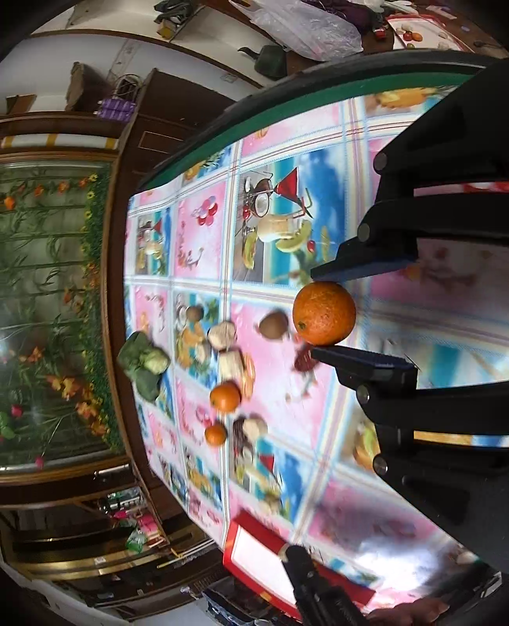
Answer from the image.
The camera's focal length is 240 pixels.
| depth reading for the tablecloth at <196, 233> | 308 millimeters |
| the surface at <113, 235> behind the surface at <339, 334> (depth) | 878 millimeters |
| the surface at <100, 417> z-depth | 1100 millimeters |
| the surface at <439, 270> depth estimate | 117 millimeters |
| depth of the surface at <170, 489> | 526 millimeters |
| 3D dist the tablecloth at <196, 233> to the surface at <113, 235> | 975 millimeters |
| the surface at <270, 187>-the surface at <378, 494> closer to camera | The surface at <378, 494> |
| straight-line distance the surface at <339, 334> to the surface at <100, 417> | 1500 millimeters |
